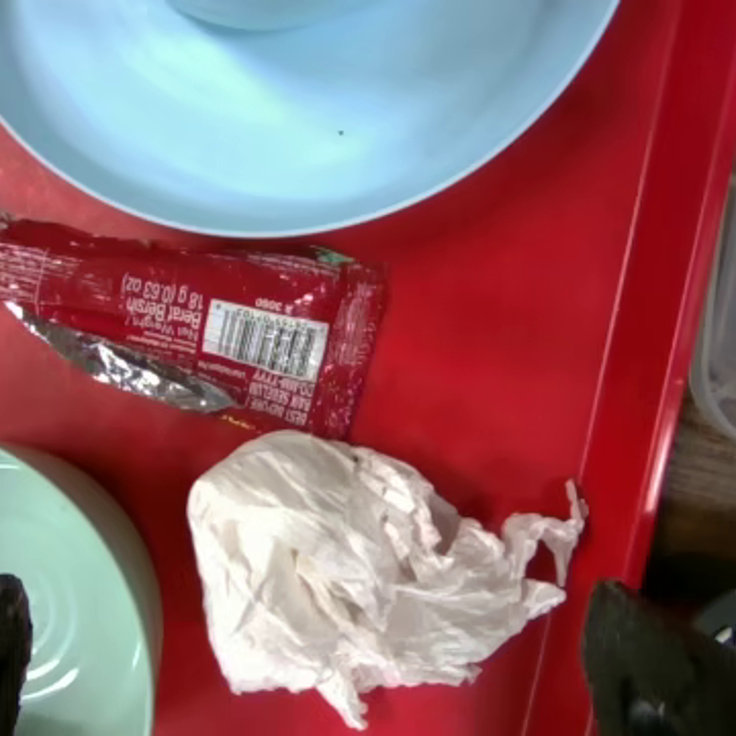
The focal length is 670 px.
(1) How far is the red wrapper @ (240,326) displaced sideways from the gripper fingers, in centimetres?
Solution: left: 2 cm
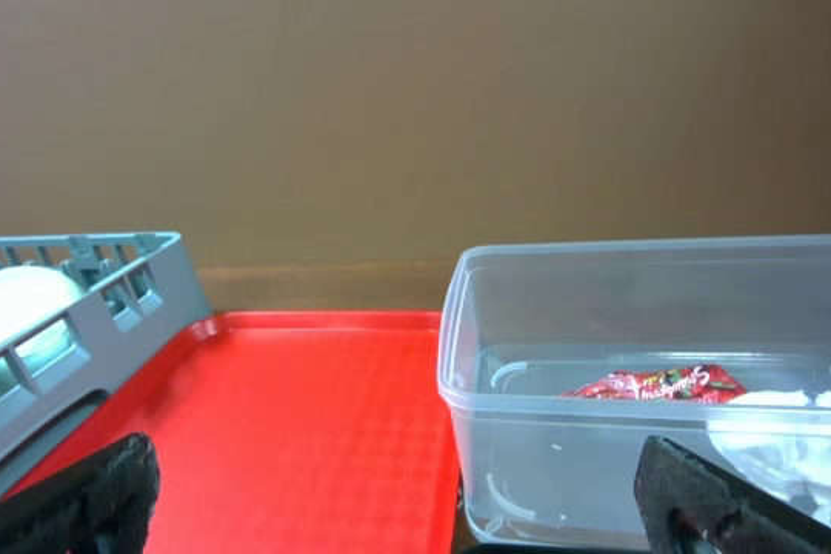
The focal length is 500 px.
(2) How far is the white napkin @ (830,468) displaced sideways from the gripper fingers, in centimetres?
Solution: right: 19 cm
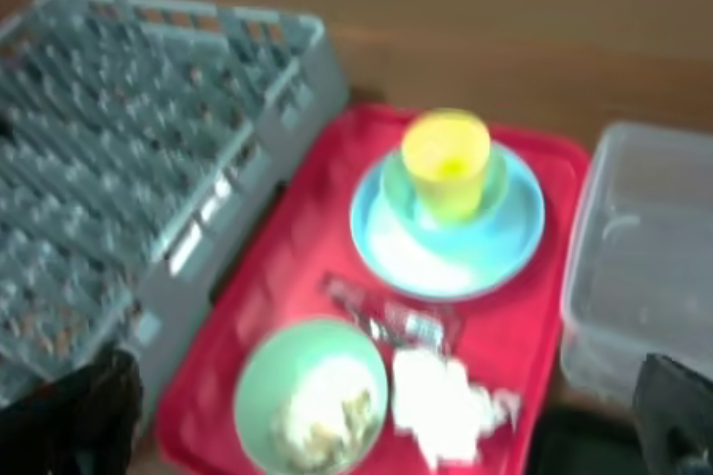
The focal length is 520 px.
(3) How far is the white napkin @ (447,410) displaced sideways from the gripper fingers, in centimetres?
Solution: right: 4 cm
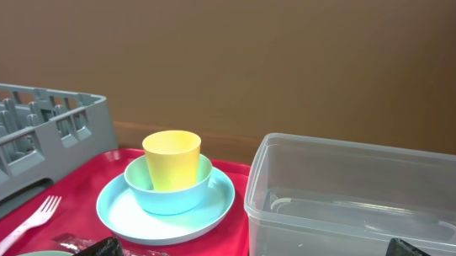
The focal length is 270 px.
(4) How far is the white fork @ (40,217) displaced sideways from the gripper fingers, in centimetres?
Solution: left: 27 cm
